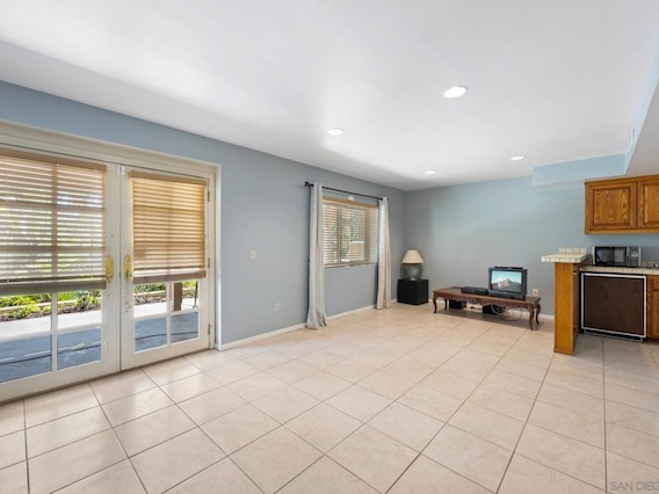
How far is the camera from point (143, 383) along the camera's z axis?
2.80 m

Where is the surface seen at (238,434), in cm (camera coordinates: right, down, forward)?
(-62, 128, 206)

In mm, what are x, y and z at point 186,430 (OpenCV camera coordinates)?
(-992, 1273, 2091)

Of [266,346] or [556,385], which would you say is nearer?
[556,385]

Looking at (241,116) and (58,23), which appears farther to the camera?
(241,116)

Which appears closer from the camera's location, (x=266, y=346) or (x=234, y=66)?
(x=234, y=66)

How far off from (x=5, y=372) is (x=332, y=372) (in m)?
2.73

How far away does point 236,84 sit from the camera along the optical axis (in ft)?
7.62

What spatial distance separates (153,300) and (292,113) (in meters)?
2.43

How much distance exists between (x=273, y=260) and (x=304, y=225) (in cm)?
77

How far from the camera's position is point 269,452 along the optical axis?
6.17 ft

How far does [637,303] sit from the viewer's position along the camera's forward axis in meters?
4.00

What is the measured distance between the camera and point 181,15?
1.65 meters

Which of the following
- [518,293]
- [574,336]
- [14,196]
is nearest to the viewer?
[14,196]

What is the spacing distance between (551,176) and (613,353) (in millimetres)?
2495

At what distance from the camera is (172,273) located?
3.33 m

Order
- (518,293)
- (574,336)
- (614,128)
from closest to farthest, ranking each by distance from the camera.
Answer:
(614,128)
(574,336)
(518,293)

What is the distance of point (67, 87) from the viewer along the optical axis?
7.78 ft

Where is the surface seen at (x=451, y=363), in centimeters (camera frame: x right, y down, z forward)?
(130, 124, 323)

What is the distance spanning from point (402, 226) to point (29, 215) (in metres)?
5.97

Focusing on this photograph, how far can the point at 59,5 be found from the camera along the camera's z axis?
1.58 metres

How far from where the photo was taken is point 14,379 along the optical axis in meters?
2.46

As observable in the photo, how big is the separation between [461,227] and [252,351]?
4.62m
